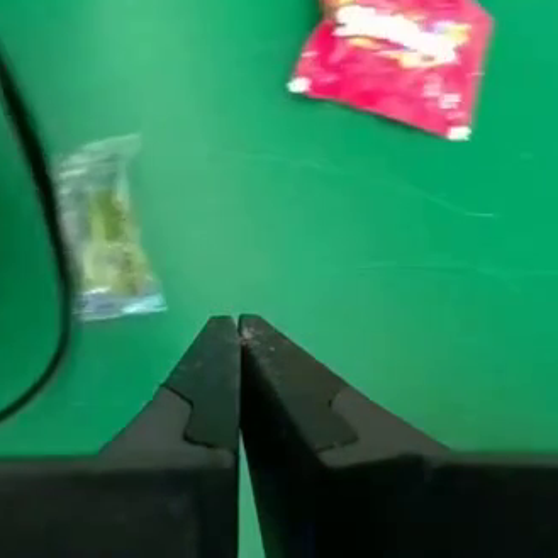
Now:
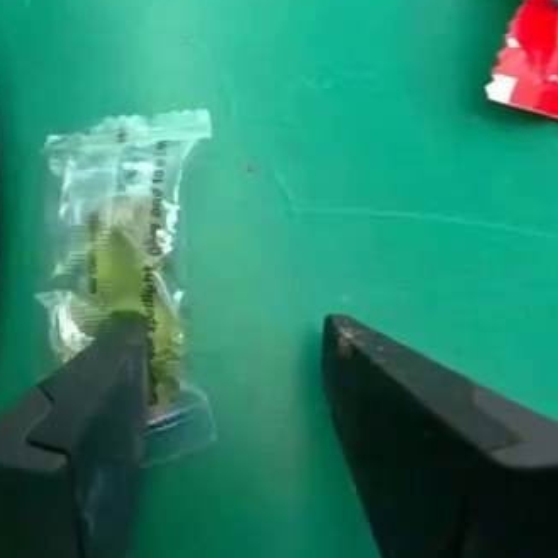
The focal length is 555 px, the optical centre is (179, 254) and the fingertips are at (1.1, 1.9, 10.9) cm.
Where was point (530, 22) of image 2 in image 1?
[316, 46]
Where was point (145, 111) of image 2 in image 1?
[104, 136]
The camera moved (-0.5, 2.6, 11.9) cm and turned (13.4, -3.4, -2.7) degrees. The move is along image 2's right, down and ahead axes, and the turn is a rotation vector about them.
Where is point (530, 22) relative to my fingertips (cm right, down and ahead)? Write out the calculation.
Match in image 1: (316, 46)
Lens distortion: small
Without the rotation = (316, 46) rotated by (-13.4, 3.4, 2.7) degrees = (349, 189)
Shift in x = 349 − 530 = -181 px
Pixels from centre = 349 − 179 = 170 px
Depth = (focal length × move right − pixels from centre × move ahead) ÷ shift = (555 × (-0.5) − 170 × 11.9) ÷ (-181) = (-277.5 − 2023) ÷ (-181) = -2300.5 ÷ (-181) = 12.7 cm
Right of the camera = (x − centre x) × depth ÷ focal length = (530 − 179) × 12.7 ÷ 555 = 8.0 cm
Down from the camera = (y − centre y) × depth ÷ focal length = (22 − 254) × 12.7 ÷ 555 = -5.3 cm
From the fingertips = (right, down, depth) − fingertips = (8.0, -5.3, 12.7) − (1.1, 1.9, 10.9) = (6.9, -7.2, 1.8) cm
Between the fingers? no
